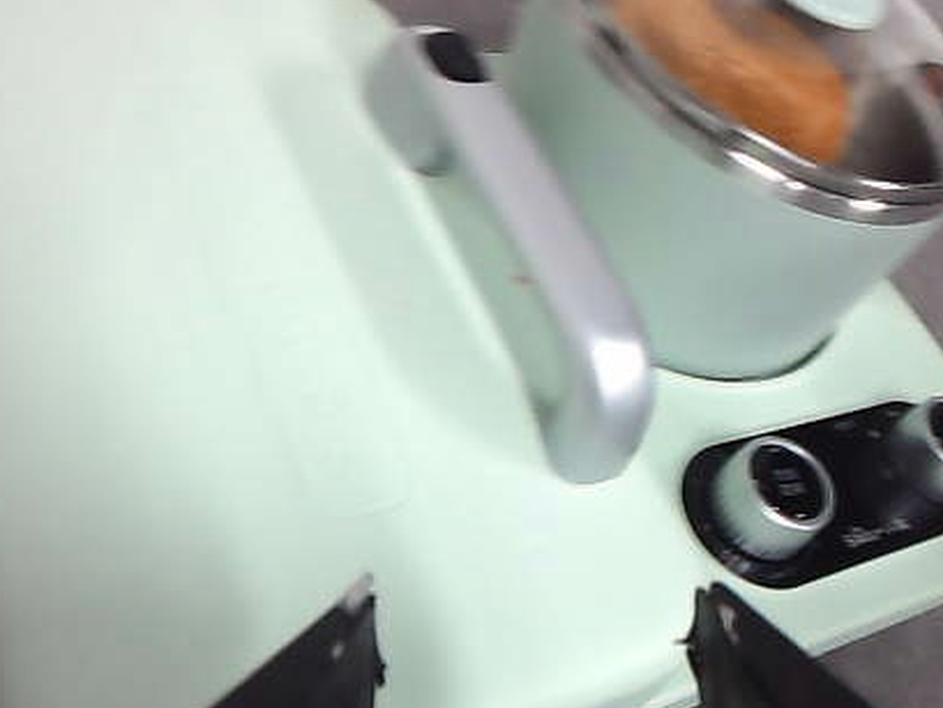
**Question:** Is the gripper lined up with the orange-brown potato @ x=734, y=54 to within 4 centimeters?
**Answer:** No

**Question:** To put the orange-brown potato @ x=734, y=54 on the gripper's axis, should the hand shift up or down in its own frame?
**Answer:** up

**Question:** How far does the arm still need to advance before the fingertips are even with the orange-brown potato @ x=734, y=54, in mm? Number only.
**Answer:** 242

